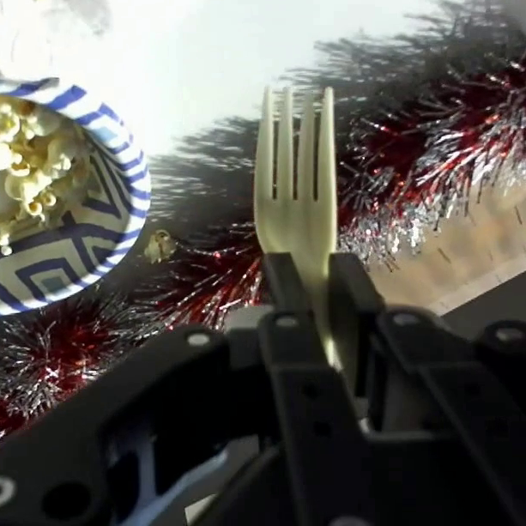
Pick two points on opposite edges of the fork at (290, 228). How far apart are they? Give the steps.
True span ≈ 2.3 cm
Edge pixels: (256, 229), (336, 227)
Span in the image = √((336 − 256)² + (229 − 227)²) = 80 px
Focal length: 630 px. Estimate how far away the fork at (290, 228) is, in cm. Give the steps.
Distance from the camera = focal length × true span ÷ span in the image = 630 × 2.3 ÷ 80 = 18.1 cm
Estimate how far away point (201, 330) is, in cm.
12.2
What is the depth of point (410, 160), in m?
0.34
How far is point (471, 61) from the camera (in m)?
0.33
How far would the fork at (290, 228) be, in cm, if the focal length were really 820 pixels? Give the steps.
Distance from the camera = focal length × true span ÷ span in the image = 820 × 2.3 ÷ 80 = 23.6 cm
